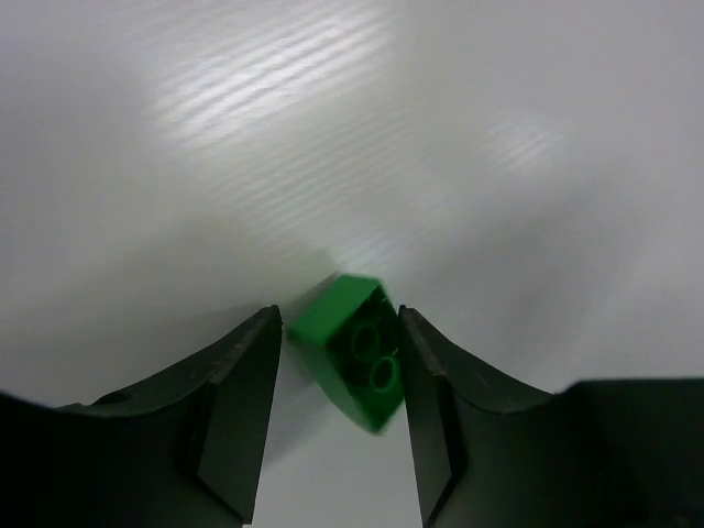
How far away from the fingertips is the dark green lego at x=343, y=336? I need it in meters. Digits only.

0.010

